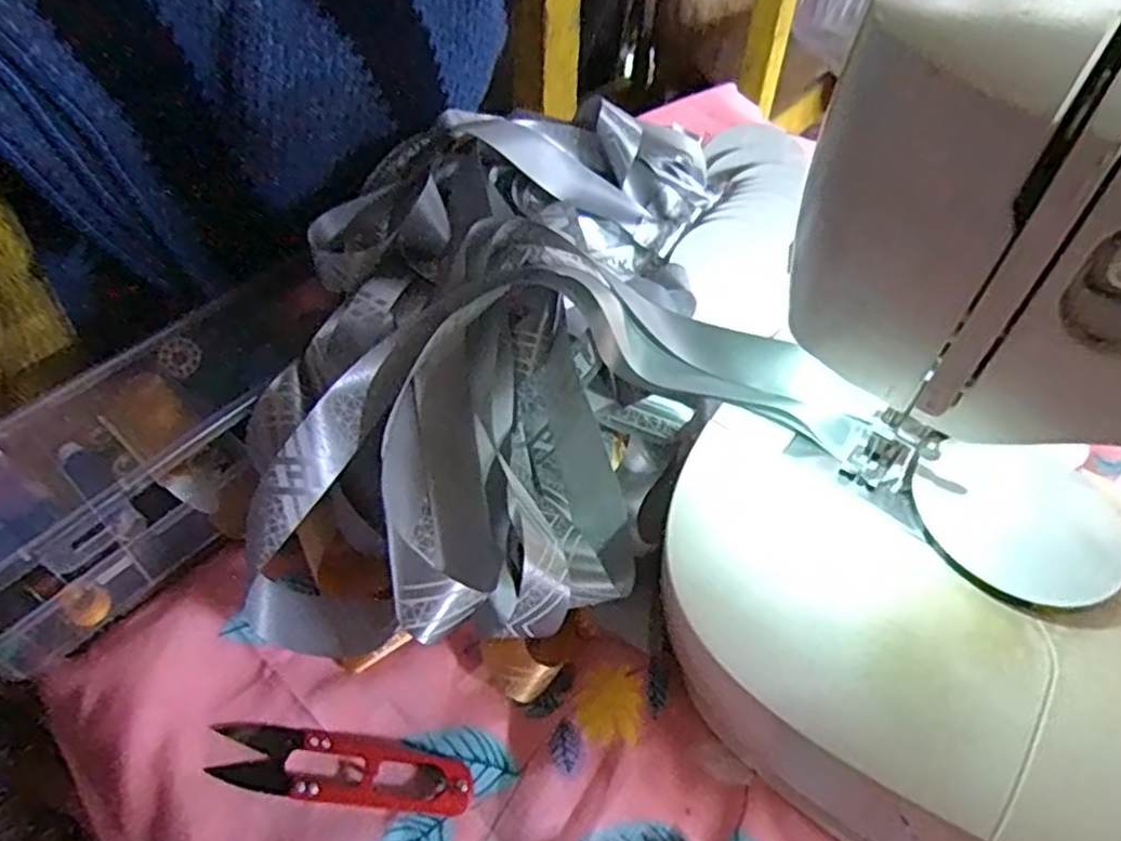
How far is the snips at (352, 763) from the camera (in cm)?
29.4
